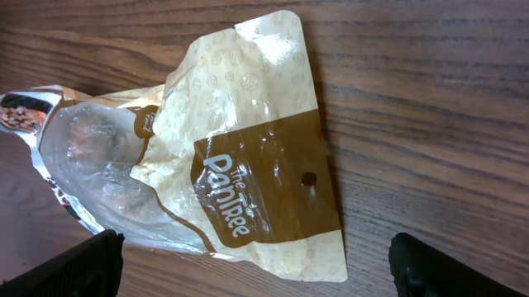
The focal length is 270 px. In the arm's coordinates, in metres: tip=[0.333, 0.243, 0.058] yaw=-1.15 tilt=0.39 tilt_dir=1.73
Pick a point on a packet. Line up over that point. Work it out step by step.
Packet: pixel (180, 162)
Spot straight below the gripper: (293, 191)
Error right in the picture: about -0.060 m
Error up in the picture: about 0.009 m
Picture right, in the arm's axes = (cos(yaw), sin(yaw)) = (cos(-1.15), sin(-1.15)) = (0.408, -0.913)
Picture up, in the arm's axes = (-sin(yaw), cos(yaw)) = (0.913, 0.408)
Move = error right * picture right + error up * picture up = -0.060 * (0.408, -0.913) + 0.009 * (0.913, 0.408) = (-0.016, 0.058) m
New position = tip + move = (0.333, 0.243) + (-0.016, 0.058) = (0.317, 0.301) m
Length of the move = sqrt((-0.016)^2 + 0.058^2) = 0.060 m
Already lined up (within 0.02 m)? 0.060 >= 0.02, so no
